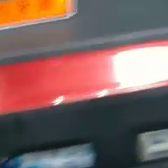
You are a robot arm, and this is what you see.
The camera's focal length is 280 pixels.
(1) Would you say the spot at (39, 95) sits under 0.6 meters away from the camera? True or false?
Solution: True
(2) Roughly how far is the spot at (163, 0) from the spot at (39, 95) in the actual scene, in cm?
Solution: ~16.7 centimeters
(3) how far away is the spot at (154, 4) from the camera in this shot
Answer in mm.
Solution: 298 millimeters, roughly.
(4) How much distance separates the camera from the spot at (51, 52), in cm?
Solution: I'd say 24.0 centimeters.
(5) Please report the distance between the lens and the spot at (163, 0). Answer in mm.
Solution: Maybe 304 millimeters.
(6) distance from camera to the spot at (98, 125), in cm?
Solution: Looks like 72.1 centimeters.
